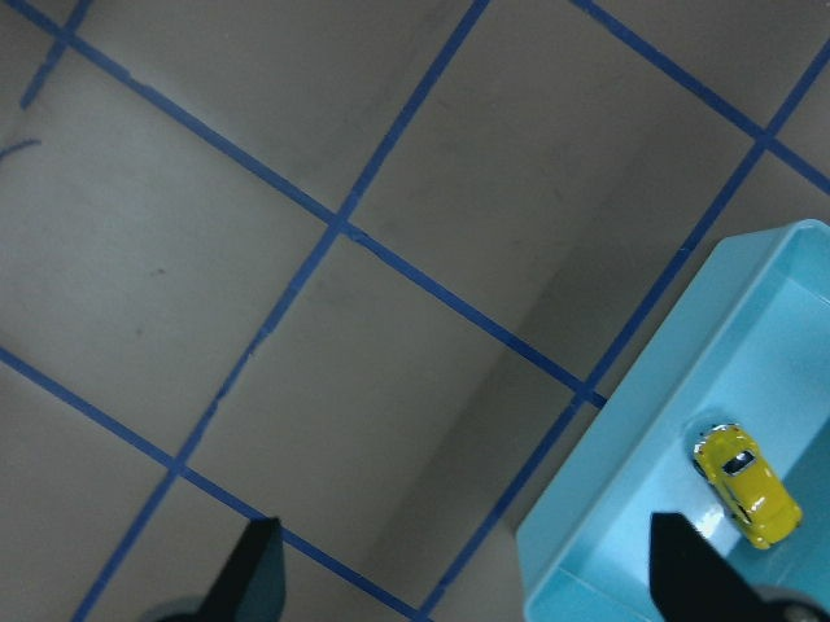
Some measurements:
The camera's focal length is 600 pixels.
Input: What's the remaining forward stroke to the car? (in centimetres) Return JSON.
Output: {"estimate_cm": 29.3}
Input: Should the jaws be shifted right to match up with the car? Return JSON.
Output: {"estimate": true}
